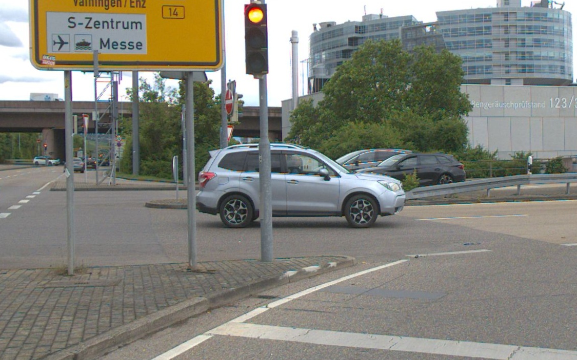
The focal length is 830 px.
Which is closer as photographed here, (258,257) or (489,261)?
(489,261)

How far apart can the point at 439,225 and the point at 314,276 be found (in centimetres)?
805

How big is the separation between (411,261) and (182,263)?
3266 millimetres

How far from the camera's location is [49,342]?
249 inches

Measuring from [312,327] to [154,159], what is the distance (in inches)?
2318

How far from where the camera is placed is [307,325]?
7.33 metres

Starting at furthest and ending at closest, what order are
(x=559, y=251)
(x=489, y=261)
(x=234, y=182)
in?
(x=234, y=182) → (x=559, y=251) → (x=489, y=261)

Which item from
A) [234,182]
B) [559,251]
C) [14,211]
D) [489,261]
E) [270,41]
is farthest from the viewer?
[14,211]

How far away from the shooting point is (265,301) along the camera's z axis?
28.0 ft

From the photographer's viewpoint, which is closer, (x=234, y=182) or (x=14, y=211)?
(x=234, y=182)

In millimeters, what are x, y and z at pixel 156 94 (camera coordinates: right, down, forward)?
(-10100, -6264, 64634)

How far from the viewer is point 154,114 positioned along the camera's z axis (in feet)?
213

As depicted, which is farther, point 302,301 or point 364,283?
point 364,283

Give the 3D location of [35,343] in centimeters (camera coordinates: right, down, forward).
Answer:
(-183, 113, 625)

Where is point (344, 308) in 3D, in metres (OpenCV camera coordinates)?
(0.55, 1.20, 8.14)

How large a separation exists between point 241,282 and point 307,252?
4.53 m

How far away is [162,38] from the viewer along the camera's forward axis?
10216 mm

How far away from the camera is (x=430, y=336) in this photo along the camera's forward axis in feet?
22.3

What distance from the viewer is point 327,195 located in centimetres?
1739

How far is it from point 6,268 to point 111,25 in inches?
149

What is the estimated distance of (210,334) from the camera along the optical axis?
689 centimetres

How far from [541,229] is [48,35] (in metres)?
10.6

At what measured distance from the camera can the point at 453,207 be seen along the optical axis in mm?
23279
